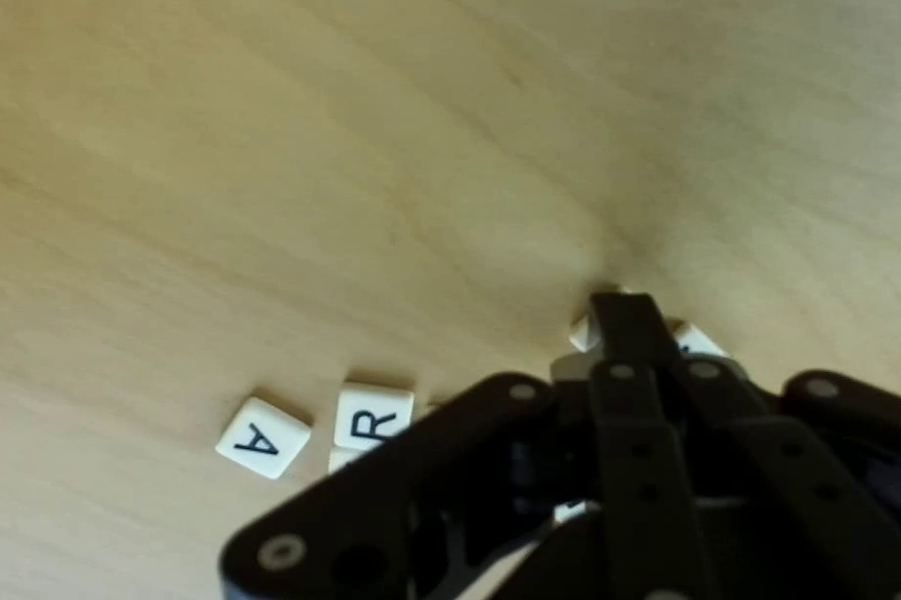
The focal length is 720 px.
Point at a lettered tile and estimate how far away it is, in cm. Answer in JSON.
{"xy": [264, 437], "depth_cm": 18.4}
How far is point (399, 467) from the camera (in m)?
0.10
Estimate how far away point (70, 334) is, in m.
0.17
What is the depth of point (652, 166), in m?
0.16
